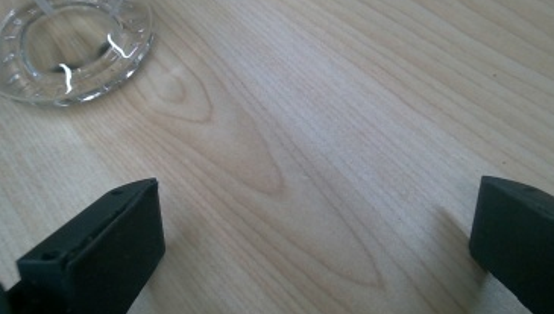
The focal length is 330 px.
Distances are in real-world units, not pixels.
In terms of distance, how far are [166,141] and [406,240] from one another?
0.083 metres

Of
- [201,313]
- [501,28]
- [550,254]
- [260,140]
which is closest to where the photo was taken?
[550,254]

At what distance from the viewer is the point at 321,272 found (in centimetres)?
9.3

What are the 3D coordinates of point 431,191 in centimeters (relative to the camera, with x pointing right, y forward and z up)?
(4.9, 10.3, -1.1)

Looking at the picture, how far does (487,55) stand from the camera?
12.6 centimetres

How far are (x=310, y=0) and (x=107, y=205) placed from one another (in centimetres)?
11.5

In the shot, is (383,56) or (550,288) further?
(383,56)

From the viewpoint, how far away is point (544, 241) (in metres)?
0.063

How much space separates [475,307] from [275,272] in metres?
0.056

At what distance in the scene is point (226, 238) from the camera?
0.321 ft

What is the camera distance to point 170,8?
0.140 meters

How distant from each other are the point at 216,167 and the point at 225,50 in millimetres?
50

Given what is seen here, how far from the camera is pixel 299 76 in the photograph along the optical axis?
4.85 inches

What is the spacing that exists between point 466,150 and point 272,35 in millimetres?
84

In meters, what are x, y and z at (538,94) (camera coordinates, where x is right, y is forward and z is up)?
(0.095, 0.118, 0.023)

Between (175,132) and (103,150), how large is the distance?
0.079 feet

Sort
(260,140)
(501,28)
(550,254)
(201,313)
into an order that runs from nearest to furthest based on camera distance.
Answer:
(550,254)
(201,313)
(260,140)
(501,28)

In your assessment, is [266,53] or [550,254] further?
[266,53]

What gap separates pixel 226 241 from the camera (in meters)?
0.097

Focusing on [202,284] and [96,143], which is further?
[96,143]

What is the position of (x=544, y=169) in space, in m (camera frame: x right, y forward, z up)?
(0.088, 0.105, -0.004)

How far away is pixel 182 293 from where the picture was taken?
0.300 feet

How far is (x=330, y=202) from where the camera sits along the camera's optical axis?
0.335ft
